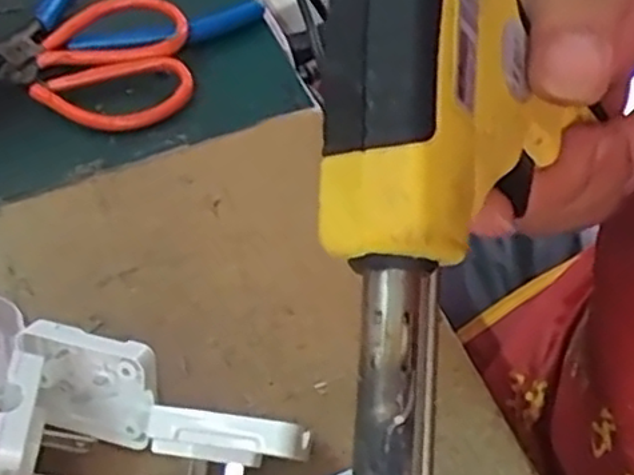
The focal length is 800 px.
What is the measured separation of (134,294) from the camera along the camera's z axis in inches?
12.38

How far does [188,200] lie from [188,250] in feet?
0.093

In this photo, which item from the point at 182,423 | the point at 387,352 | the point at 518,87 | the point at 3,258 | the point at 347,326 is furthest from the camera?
the point at 3,258

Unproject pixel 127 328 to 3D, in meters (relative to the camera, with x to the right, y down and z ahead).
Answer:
(-0.073, 0.036, 0.304)

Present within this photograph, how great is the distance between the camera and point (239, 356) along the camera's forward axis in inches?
11.51

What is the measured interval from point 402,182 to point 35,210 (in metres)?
0.236

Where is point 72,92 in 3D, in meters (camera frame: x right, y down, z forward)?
(-0.120, -0.070, 0.396)

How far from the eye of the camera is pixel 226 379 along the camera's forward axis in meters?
0.287

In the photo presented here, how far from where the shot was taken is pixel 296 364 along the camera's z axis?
28.8cm

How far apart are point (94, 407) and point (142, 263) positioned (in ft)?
0.225

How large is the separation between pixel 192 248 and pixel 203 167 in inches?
1.86

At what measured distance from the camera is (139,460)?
0.265m

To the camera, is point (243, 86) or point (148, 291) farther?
point (243, 86)

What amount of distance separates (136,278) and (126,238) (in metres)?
0.024

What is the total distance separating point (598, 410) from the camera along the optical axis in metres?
0.289

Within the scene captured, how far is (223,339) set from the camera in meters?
0.296

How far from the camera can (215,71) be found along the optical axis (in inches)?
16.00

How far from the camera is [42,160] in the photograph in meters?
0.374

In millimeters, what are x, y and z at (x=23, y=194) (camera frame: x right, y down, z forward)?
(-133, -19, 361)

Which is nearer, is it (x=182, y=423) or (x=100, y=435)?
(x=182, y=423)

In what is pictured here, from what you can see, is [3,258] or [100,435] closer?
[100,435]

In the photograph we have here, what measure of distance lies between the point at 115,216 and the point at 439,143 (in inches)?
8.27

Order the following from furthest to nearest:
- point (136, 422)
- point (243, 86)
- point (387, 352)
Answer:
point (243, 86), point (136, 422), point (387, 352)
